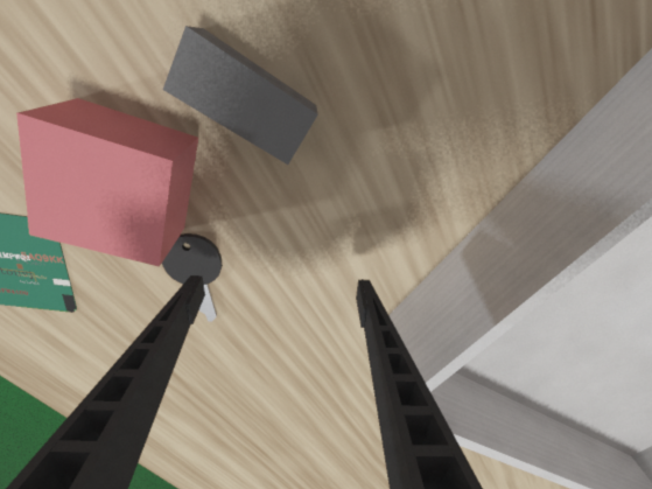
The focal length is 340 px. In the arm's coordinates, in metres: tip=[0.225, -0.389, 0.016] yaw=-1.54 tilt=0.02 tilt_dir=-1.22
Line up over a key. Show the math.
Key: pixel (195, 263)
Spot straight below the gripper: (284, 253)
Error right in the image ≈ -0.041 m
Error up in the image ≈ -0.004 m
Image right, in the arm's axes = (cos(yaw), sin(yaw)) = (cos(-1.54), sin(-1.54)) = (0.031, -1.000)
Image up, in the arm's axes = (-sin(yaw), cos(yaw)) = (1.000, 0.031)
Move = error right * image right + error up * image up = -0.041 * (0.031, -1.000) + (-0.004) * (1.000, 0.031) = (-0.005, 0.041) m
New position = tip + move = (0.225, -0.389) + (-0.005, 0.041) = (0.220, -0.348) m
Length of the move = sqrt((-0.005)^2 + 0.041^2) = 0.041 m
Lined up already (within 0.02 m)? 0.041 >= 0.02, so no
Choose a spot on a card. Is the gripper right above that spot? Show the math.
Card: pixel (1, 262)
Spot straight below the gripper: (284, 253)
Error right in the image ≈ -0.132 m
Error up in the image ≈ -0.007 m
Image right, in the arm's axes = (cos(yaw), sin(yaw)) = (cos(-1.54), sin(-1.54)) = (0.031, -1.000)
Image up, in the arm's axes = (-sin(yaw), cos(yaw)) = (1.000, 0.031)
Move = error right * image right + error up * image up = -0.132 * (0.031, -1.000) + (-0.007) * (1.000, 0.031) = (-0.011, 0.132) m
New position = tip + move = (0.225, -0.389) + (-0.011, 0.132) = (0.214, -0.257) m
Length of the move = sqrt((-0.011)^2 + 0.132^2) = 0.132 m
Lined up (within 0.02 m)? 0.132 >= 0.02, so no
